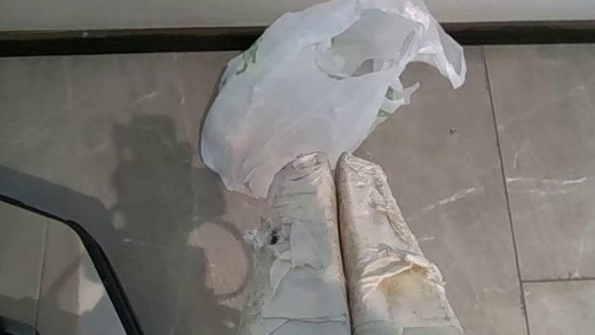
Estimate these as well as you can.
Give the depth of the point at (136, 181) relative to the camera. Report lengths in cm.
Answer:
75.9 cm.
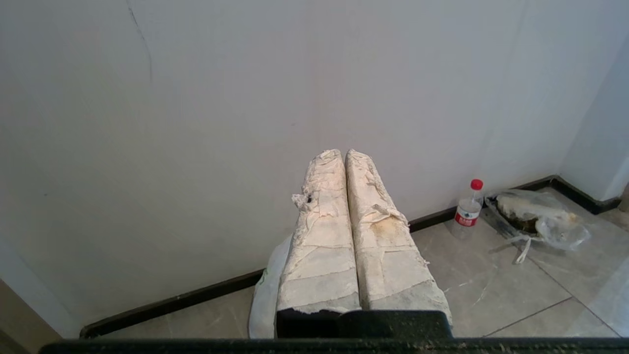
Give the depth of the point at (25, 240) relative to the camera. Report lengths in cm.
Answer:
63.8 cm.
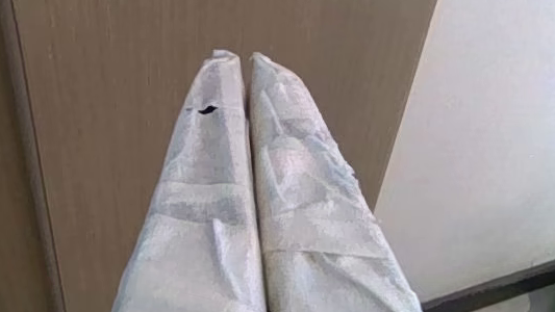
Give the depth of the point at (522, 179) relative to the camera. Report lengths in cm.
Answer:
82.4 cm.
